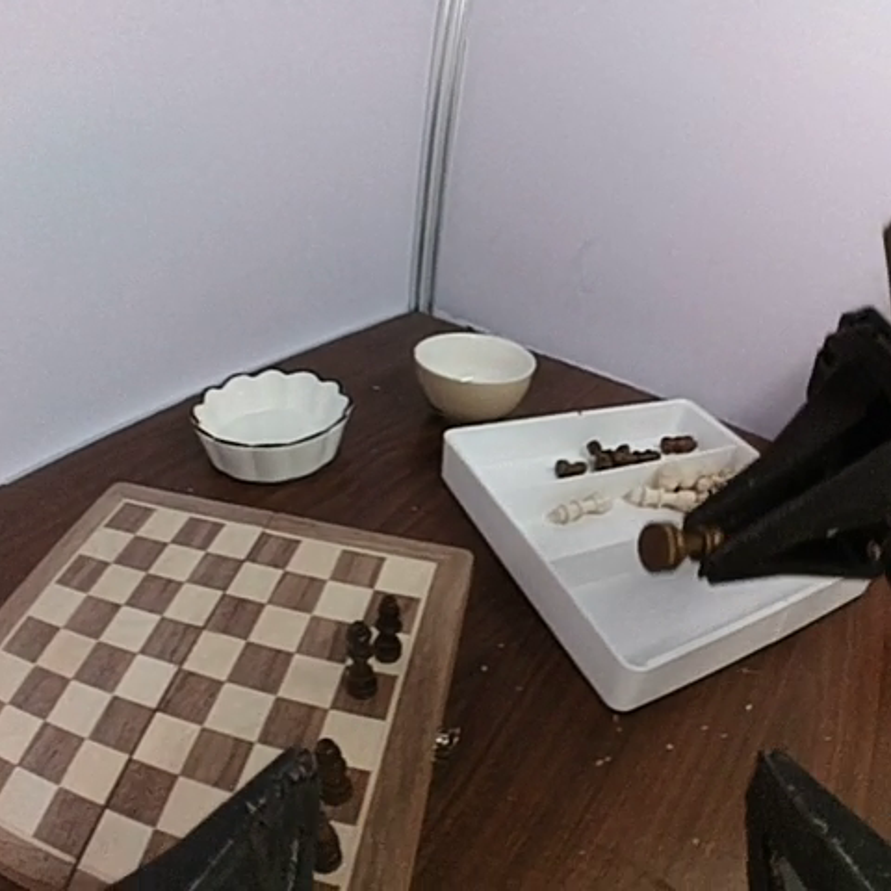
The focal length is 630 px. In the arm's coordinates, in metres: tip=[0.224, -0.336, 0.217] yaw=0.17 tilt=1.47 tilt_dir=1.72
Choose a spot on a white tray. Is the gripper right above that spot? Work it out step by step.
White tray: pixel (643, 632)
Where the gripper would land: below the image
Offset right in the image ≈ 0.098 m
Offset up in the image ≈ 0.238 m
Image right, in the arm's axes = (cos(yaw), sin(yaw)) = (cos(0.17), sin(0.17)) = (0.986, 0.169)
Image up, in the arm's axes = (-sin(yaw), cos(yaw)) = (-0.169, 0.986)
Move = offset right · image right + offset up · image up = 0.098 · (0.986, 0.169) + 0.238 · (-0.169, 0.986) = (0.056, 0.251) m
Goal = tip + move = (0.224, -0.336) + (0.056, 0.251) = (0.280, -0.085) m
Length of the move = √(0.056² + 0.251²) = 0.257 m
Lined up (within 0.02 m)? 0.257 ≥ 0.02, so no
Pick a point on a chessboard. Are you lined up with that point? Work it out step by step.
Chessboard: pixel (171, 648)
Where the gripper would land: below the image
Offset right in the image ≈ -0.182 m
Offset up in the image ≈ 0.153 m
Image right, in the arm's axes = (cos(yaw), sin(yaw)) = (cos(0.17), sin(0.17)) = (0.986, 0.169)
Image up, in the arm's axes = (-sin(yaw), cos(yaw)) = (-0.169, 0.986)
Move = offset right · image right + offset up · image up = -0.182 · (0.986, 0.169) + 0.153 · (-0.169, 0.986) = (-0.205, 0.120) m
Goal = tip + move = (0.224, -0.336) + (-0.205, 0.120) = (0.019, -0.216) m
Length of the move = √((-0.205)² + 0.120²) = 0.238 m
Lined up (within 0.02 m)? 0.238 ≥ 0.02, so no
